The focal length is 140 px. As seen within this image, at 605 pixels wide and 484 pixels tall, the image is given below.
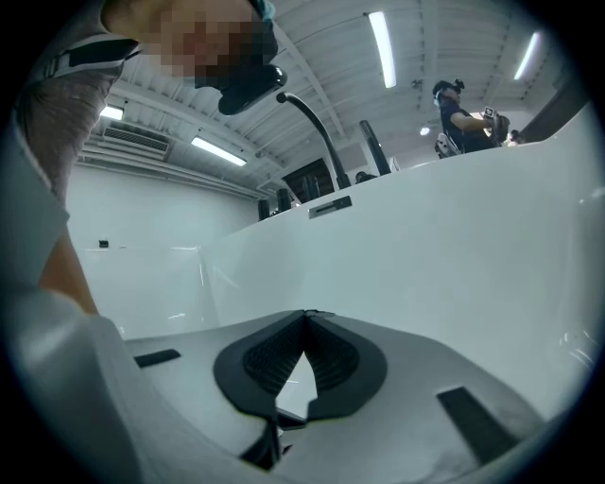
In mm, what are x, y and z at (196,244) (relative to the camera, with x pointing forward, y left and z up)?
(1520, 1324, -57)

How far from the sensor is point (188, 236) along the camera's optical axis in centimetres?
145.2

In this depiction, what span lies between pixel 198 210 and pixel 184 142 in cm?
87.0

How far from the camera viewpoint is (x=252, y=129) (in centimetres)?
109.7

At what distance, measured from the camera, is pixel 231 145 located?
1.18m

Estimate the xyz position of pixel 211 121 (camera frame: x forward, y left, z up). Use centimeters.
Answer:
(88.6, 79.0, 101.0)

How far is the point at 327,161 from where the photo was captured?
1696 mm

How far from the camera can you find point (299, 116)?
1.06 metres

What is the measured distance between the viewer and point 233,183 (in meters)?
1.81

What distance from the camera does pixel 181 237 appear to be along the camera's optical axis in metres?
1.37

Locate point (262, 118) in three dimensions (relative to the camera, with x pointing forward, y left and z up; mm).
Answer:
(1010, 364, 1063)

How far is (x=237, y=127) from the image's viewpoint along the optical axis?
1030mm

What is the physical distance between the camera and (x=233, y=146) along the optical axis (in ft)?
3.93
